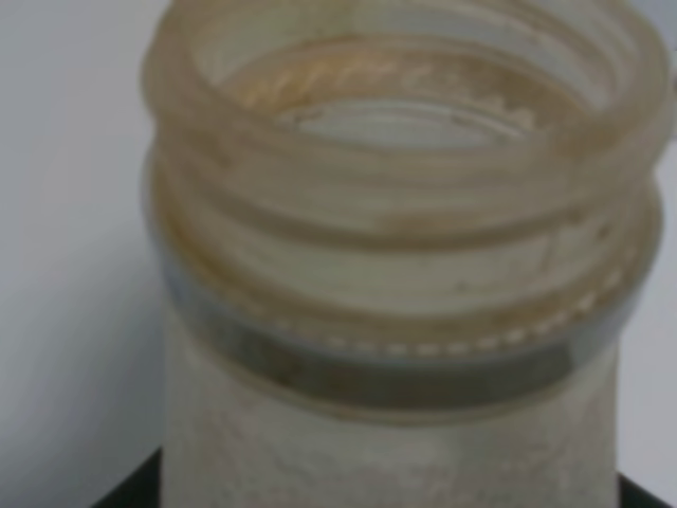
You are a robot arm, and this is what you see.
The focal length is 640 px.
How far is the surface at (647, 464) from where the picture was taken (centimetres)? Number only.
9.7
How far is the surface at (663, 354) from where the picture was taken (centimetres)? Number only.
24.3
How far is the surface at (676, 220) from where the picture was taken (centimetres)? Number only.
29.2
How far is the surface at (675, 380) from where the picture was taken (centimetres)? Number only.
23.4
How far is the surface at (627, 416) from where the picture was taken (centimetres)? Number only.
10.2
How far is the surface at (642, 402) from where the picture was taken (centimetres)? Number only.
9.8
